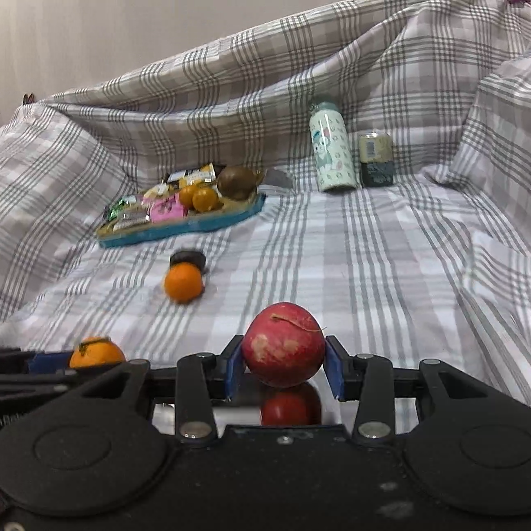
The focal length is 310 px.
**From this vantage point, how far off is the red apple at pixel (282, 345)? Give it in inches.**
Depth: 5 inches.

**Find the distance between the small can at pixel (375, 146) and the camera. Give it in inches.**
18 inches.

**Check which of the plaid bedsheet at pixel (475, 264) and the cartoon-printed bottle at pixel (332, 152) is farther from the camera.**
The cartoon-printed bottle is further away.

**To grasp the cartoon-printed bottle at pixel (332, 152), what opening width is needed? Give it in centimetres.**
6 centimetres, roughly.

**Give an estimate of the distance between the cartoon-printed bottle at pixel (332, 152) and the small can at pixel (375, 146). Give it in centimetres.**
Best guess: 7 centimetres.

